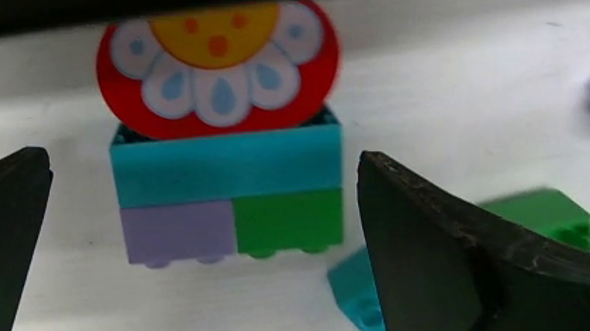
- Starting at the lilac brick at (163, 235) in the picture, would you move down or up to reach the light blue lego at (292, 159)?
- up
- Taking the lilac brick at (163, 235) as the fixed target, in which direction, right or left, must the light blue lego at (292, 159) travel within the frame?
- left
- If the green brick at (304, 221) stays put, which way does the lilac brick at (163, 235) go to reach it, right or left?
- right
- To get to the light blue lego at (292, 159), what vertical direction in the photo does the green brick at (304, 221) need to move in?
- up
